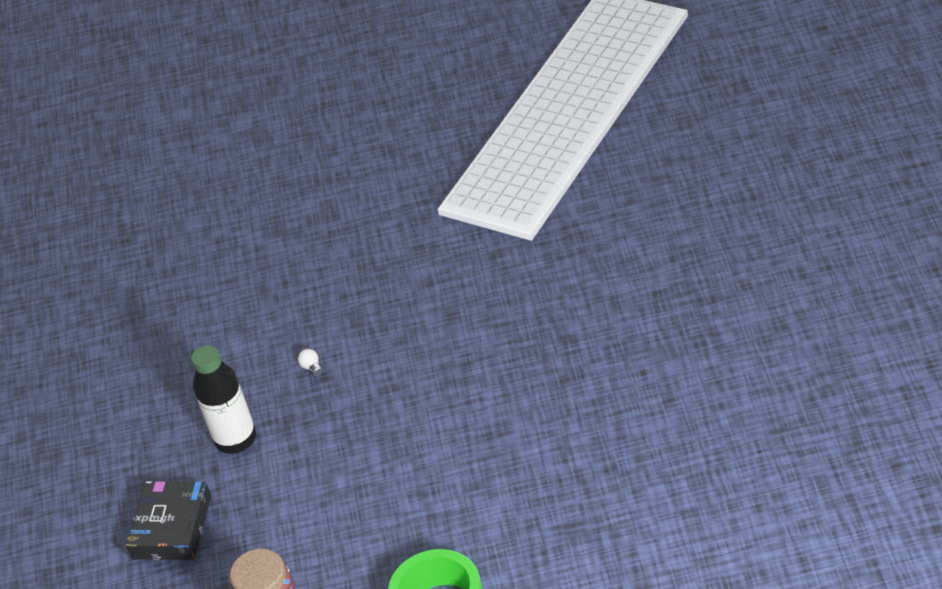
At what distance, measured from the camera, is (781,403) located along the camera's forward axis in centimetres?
257.9

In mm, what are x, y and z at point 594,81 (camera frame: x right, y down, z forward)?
(156, -270, 2973)

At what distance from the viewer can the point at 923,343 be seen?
2605mm

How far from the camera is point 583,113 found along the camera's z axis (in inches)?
115.55

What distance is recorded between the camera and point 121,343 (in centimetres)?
281.5

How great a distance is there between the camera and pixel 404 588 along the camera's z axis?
2.453 meters

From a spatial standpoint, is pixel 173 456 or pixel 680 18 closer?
pixel 173 456

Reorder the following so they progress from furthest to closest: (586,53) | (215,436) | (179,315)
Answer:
(586,53)
(179,315)
(215,436)

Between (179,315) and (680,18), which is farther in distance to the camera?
(680,18)

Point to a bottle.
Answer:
(221, 402)

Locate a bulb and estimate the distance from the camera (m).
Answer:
(310, 361), 2.716 m

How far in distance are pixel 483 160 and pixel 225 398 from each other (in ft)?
1.659

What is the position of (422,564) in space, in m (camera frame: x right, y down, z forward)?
(-0.051, 0.282, 2.456)

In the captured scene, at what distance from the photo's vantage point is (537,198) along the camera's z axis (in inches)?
111.92

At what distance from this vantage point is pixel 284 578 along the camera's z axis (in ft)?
7.924

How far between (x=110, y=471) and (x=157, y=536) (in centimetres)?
14.7

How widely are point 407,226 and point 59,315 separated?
0.438 m

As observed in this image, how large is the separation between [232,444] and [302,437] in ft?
0.260

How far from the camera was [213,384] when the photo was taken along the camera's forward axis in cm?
258.8
